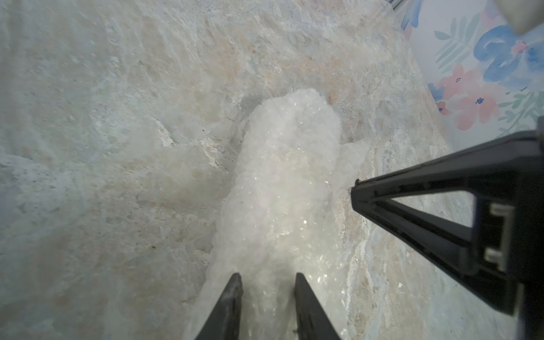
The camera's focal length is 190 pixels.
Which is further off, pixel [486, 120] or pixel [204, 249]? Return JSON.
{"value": "pixel [486, 120]"}

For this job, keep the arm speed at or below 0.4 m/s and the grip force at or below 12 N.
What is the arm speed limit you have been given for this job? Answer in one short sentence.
The arm speed limit is 0.4 m/s.

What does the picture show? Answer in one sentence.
A whitish, translucent, elongated item lies on a mottled beige and grey stone-like surface, with black gripper fingers around it and a floral pattern in the top right corner.

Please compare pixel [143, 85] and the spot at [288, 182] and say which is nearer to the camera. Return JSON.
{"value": "spot at [288, 182]"}

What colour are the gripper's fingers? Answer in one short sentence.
The gripper's fingers are black.

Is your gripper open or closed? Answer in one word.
Open

